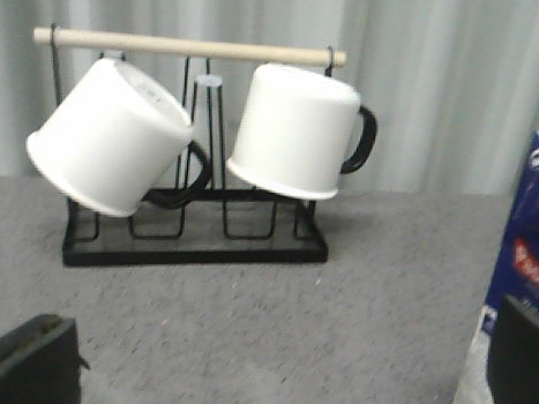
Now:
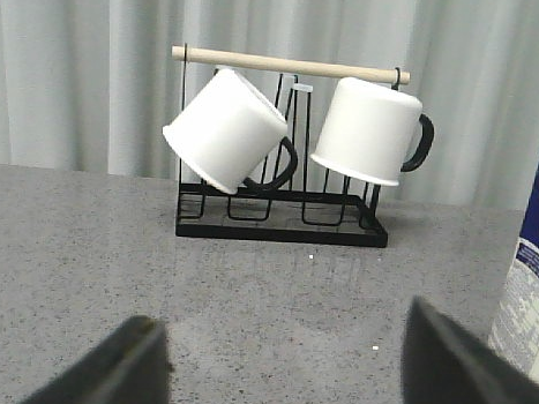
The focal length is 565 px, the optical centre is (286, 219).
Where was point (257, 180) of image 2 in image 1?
[170, 186]
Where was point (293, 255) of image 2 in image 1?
[212, 285]
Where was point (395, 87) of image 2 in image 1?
[328, 71]
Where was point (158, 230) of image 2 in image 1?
[41, 259]
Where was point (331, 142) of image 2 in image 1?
[251, 148]
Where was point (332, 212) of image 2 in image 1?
[264, 216]
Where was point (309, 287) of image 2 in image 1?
[228, 336]
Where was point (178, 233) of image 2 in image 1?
[66, 263]
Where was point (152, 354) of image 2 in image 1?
on the gripper
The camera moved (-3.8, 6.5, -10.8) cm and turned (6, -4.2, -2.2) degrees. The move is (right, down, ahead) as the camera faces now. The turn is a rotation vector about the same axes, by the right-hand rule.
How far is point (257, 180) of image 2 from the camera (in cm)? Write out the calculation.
In image 1: (170, 186)
Lens distortion: small
With the camera's turn undone = (170, 186) rotated by (-6, 4.2, 2.2) degrees = (213, 242)
Disparity in y = 242 - 180 = 62 px
Pixels from centre = 242 - 219 = 23 px
Depth = (focal length × move down - pixels from centre × move ahead) / disparity = (565 × 6.5 - 23 × (-10.8)) / 62 = (3672.5 - (-248.4)) / 62 = 3920.9 / 62 = 63.2 cm
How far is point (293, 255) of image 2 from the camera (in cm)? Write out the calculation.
In image 1: (212, 285)
Lens distortion: small
With the camera's turn undone = (212, 285) rotated by (-6, 4.2, 2.2) degrees = (249, 343)
Disparity in y = 343 - 255 = 88 px
Pixels from centre = 343 - 219 = 124 px
Depth = (focal length × move down - pixels from centre × move ahead) / disparity = (565 × 6.5 - 124 × (-10.8)) / 88 = (3672.5 - (-1339.2)) / 88 = 5011.7 / 88 = 57.0 cm
